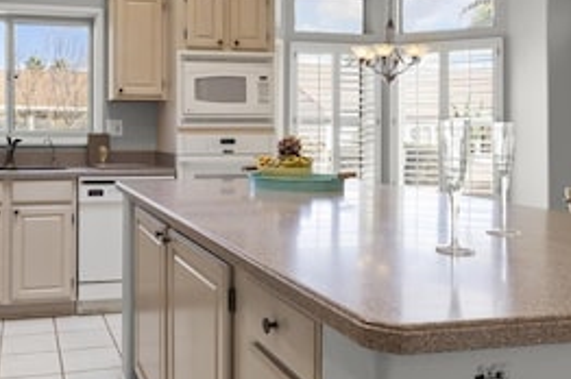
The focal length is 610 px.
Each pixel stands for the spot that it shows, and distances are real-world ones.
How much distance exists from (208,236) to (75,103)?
3.38 metres

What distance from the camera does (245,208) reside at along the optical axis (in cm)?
194

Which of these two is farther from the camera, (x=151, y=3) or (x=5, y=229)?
(x=151, y=3)

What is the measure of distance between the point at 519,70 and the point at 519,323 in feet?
20.0

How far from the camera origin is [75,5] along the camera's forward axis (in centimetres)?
424

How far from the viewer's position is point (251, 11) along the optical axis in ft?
14.3

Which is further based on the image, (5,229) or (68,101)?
(68,101)

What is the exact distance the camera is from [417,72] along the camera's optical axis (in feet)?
22.6

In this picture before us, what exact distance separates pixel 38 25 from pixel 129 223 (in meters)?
2.40

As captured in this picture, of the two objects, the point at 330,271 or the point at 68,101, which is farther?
the point at 68,101

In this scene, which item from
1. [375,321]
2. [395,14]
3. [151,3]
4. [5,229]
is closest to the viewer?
[375,321]

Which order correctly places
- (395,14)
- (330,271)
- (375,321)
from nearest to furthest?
1. (375,321)
2. (330,271)
3. (395,14)

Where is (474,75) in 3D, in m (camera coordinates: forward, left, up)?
(6.78, -1.86, 1.21)

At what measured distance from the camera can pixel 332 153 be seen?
6.77 metres

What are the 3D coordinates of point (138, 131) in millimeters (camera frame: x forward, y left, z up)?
(4546, 1144, 447)

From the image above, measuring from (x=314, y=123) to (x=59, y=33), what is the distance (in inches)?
122

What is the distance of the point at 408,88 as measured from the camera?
6914 millimetres

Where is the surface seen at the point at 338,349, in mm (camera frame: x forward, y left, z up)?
(977, -68, -236)

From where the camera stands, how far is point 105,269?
12.7 feet

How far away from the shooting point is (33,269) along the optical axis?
368 cm

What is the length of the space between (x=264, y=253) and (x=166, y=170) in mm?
2955

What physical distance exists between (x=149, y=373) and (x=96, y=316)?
1703 mm

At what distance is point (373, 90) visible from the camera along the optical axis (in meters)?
6.94
